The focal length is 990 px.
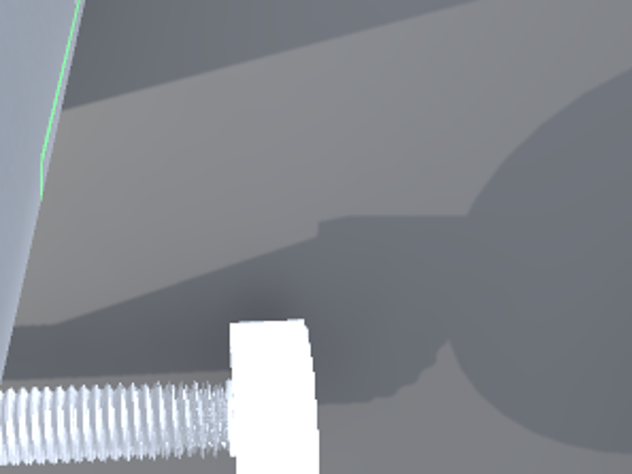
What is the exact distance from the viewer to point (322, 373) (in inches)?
6.66

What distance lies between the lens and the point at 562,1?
0.134 m

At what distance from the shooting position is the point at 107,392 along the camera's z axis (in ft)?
0.490

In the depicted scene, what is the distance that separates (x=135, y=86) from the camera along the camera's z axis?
5.27 inches

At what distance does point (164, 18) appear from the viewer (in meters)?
0.128

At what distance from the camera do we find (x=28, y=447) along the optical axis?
14.6cm

